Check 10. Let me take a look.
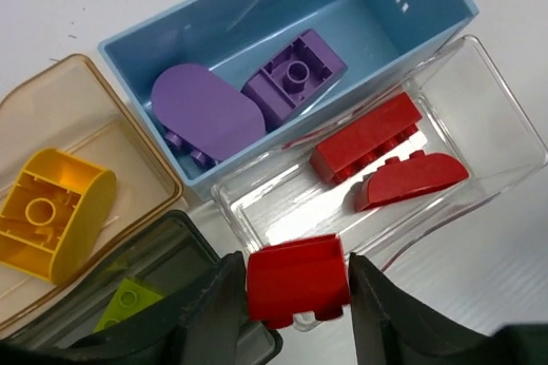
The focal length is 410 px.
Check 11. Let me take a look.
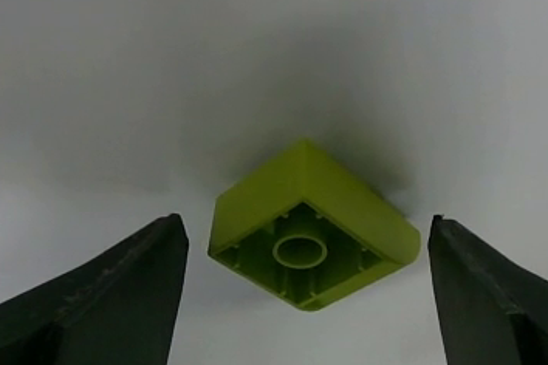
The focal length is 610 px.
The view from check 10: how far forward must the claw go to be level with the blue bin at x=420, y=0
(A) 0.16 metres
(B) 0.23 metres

A

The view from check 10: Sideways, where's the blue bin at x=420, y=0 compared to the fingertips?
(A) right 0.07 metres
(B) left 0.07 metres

A

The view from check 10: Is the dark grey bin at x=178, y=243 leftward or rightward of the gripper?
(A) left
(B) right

A

